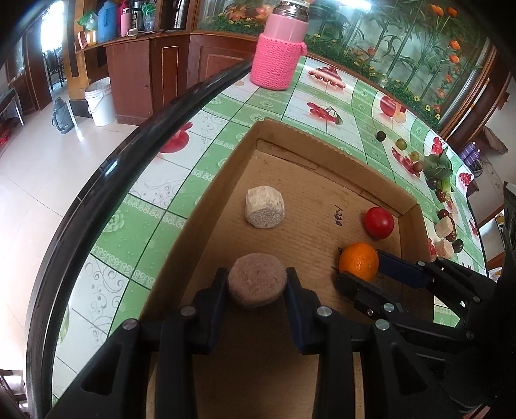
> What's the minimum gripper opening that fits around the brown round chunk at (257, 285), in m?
Around 0.031 metres, I'd say.
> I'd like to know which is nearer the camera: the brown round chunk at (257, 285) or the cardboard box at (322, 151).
The brown round chunk is closer.
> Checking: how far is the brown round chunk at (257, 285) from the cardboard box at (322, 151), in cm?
~14.1 centimetres
